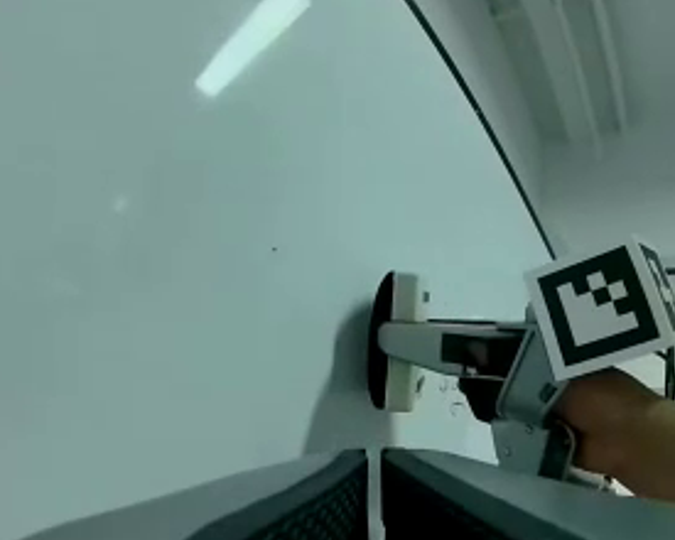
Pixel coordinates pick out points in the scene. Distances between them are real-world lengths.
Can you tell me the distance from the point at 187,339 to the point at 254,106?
16.6 cm

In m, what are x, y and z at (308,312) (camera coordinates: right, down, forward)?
(-0.022, 0.032, 0.278)

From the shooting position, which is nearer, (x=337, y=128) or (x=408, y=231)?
(x=337, y=128)

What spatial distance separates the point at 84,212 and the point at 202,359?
107 millimetres

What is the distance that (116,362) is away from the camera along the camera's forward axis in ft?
0.603

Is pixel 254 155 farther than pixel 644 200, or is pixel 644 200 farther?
pixel 644 200

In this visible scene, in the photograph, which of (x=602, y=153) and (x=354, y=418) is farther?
(x=602, y=153)

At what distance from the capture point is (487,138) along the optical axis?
1.785ft

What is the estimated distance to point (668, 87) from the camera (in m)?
1.656

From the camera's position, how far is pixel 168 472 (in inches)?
7.67

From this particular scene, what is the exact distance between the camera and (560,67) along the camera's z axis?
67.64 inches

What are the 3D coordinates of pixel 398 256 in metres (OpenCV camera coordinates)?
(0.060, -0.014, 0.361)

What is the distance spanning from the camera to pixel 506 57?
6.215 feet

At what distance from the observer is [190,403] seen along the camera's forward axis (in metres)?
0.210

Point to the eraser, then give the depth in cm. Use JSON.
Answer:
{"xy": [401, 300], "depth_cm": 28.5}

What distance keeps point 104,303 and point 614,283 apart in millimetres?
268

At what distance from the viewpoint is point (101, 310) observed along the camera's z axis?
0.593 ft

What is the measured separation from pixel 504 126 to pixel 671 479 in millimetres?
1994
